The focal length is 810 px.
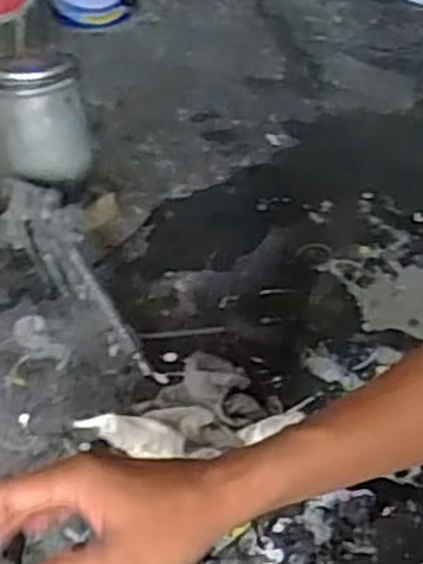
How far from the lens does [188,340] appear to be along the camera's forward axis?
689 millimetres

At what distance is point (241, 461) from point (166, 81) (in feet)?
1.88

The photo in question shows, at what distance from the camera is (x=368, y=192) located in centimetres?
79.5

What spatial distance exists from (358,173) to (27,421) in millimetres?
404

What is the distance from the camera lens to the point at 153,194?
80.1 centimetres

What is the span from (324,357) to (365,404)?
22.7 centimetres

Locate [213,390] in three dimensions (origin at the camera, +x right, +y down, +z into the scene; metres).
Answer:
(0.002, 0.081, 0.599)

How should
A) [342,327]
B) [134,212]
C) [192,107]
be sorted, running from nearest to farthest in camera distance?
1. [342,327]
2. [134,212]
3. [192,107]

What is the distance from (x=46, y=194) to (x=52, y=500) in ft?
0.98

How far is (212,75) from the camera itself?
0.91 meters

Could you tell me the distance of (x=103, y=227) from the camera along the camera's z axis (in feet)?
2.48

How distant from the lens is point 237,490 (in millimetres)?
419

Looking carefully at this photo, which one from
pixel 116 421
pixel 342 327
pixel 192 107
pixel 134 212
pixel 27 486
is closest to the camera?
pixel 27 486

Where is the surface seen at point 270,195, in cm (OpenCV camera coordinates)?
(5.8, -8.4, 79.5)

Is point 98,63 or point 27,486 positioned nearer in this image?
point 27,486

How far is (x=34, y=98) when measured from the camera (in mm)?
665

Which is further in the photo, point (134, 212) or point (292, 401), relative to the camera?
point (134, 212)

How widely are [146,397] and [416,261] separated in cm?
28.0

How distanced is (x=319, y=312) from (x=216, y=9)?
46.6cm

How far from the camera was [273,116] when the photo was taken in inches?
34.04

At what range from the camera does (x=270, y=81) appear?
35.73 inches

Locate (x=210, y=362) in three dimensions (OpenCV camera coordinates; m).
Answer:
(-0.001, 0.062, 0.615)
